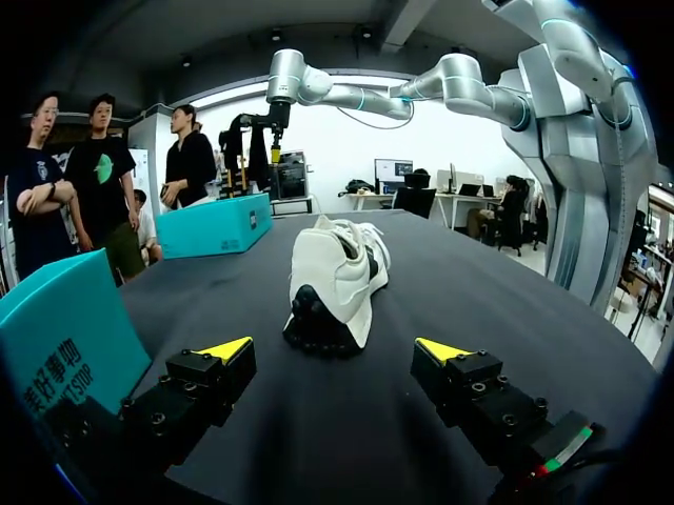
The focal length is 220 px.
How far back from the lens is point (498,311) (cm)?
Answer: approx. 23.8 cm
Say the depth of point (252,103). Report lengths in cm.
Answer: approx. 273.2 cm
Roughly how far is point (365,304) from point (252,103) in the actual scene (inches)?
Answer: approx. 148.7 in
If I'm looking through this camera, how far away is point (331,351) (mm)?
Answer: approx. 209 mm
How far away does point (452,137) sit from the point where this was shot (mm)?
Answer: approx. 2942 mm
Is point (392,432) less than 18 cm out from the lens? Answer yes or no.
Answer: yes
